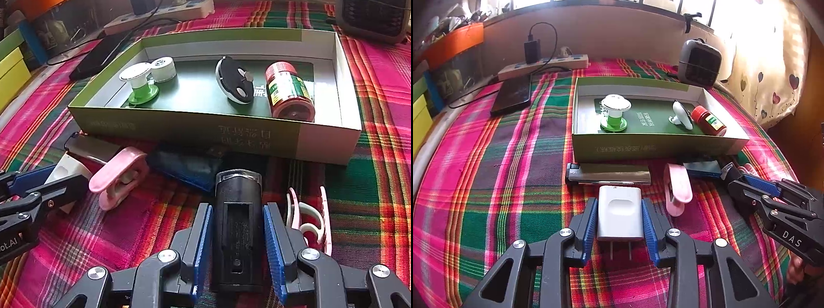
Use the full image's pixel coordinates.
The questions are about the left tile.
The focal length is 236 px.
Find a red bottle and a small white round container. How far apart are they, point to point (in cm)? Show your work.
Red bottle: at (291, 91), depth ≈ 15.7 cm
Small white round container: at (165, 69), depth ≈ 23.5 cm
Difference across the image ≈ 12.3 cm
Depth difference = 23.5 - 15.7 = 7.8 cm
Straight-line distance = sqrt(difference across the image^2 + depth difference^2) = sqrt(12.3^2 + 7.8^2) = 14.6 cm
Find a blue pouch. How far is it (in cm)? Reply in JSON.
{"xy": [187, 168], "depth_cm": 14.8}
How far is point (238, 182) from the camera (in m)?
0.12
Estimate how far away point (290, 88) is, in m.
0.16
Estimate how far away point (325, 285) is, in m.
0.06
